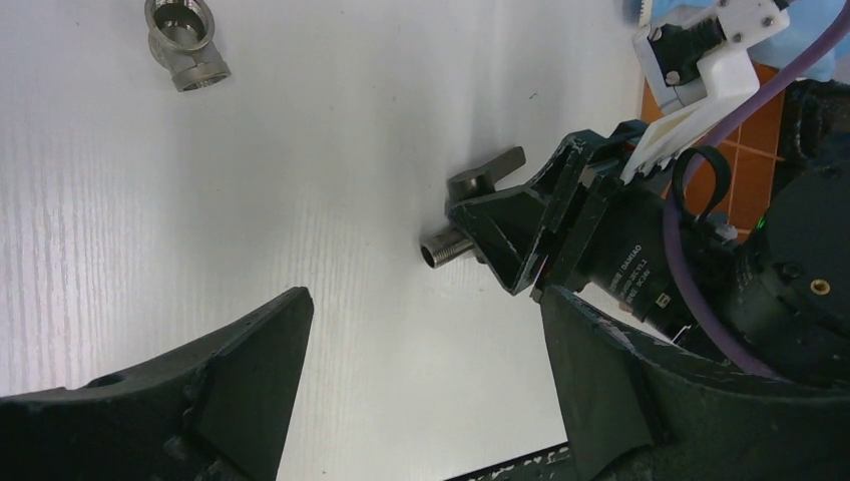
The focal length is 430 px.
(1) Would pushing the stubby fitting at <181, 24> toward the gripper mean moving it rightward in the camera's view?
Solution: Yes
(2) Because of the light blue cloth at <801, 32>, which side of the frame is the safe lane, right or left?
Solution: Left
